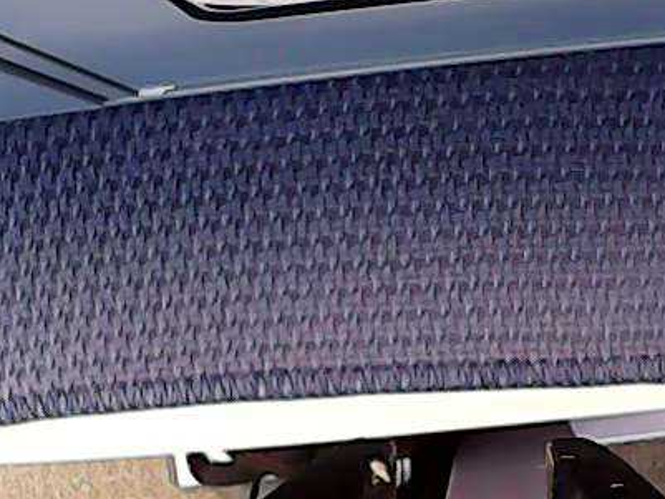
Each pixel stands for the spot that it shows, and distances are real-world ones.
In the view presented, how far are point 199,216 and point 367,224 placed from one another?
0.06 meters

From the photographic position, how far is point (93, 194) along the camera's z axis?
1.188 feet

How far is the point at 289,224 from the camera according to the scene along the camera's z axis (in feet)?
1.17

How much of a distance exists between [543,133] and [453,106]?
0.03m

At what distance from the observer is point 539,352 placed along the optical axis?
35.1 centimetres

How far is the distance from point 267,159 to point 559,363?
0.12 meters

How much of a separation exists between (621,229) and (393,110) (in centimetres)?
8.3

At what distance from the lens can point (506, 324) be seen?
0.35 metres

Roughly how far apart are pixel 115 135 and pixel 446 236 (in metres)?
0.11

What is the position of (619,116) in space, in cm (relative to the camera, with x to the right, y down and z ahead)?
(9.1, -4.3, 34.0)

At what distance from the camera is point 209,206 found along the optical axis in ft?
1.17

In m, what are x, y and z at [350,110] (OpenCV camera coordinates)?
(0.006, -0.045, 0.350)

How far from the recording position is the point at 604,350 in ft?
1.15

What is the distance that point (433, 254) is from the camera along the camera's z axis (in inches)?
13.83

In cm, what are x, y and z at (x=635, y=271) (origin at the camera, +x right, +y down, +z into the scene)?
(9.8, 0.7, 34.5)

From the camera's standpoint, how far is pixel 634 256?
34.4 cm

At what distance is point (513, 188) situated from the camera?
0.35 metres

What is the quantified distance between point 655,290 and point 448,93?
9.3 cm
